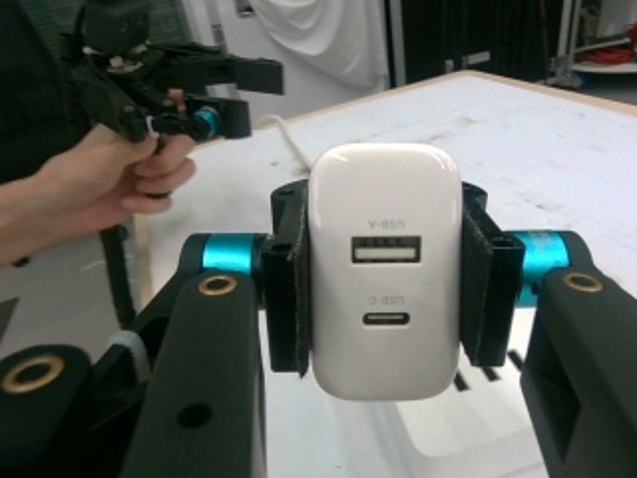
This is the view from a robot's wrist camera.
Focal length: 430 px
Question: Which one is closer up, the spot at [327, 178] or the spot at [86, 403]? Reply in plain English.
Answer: The spot at [86, 403] is closer.

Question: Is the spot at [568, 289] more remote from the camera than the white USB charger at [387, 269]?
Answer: No

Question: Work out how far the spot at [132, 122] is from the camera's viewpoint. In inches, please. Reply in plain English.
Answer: 10 in, roughly.

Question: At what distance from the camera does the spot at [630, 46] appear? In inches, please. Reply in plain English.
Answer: That's 97 in.

